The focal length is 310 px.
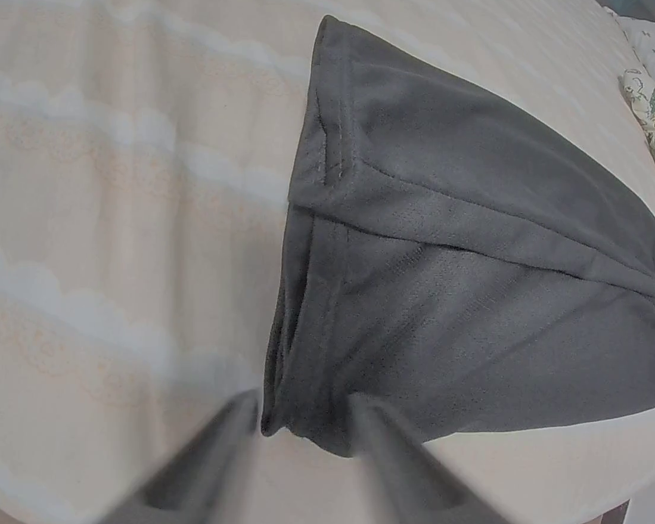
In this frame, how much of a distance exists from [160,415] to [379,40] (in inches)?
9.71

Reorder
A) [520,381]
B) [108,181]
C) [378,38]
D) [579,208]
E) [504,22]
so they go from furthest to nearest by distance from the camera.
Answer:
[504,22] → [579,208] → [378,38] → [520,381] → [108,181]

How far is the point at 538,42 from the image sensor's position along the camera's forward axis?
0.283 m

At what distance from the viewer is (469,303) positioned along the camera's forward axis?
158 mm

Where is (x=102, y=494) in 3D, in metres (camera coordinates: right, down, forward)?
(-0.077, 0.085, 0.078)

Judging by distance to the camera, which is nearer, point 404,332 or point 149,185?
point 149,185

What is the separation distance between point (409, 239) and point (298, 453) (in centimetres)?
10.7

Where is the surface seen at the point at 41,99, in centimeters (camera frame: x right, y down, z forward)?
(-13.2, -7.4, 9.7)

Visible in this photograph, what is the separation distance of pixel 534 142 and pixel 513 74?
0.074m

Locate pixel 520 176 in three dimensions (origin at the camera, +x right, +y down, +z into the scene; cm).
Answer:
(13.9, -5.9, 19.8)

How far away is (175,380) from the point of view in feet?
0.316

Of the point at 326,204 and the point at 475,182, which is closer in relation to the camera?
the point at 326,204

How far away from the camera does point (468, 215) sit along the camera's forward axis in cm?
16.5

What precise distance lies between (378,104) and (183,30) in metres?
0.116

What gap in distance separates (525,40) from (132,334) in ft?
1.433

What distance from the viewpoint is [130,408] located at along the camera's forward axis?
89 mm

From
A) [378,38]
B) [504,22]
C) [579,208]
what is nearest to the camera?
[378,38]

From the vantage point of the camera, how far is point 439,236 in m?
0.157

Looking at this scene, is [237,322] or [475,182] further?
[475,182]

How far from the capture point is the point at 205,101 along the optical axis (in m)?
0.125

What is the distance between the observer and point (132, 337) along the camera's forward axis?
94 millimetres

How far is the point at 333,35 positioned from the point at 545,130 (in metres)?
0.200

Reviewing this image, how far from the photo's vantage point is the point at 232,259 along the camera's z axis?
113 millimetres
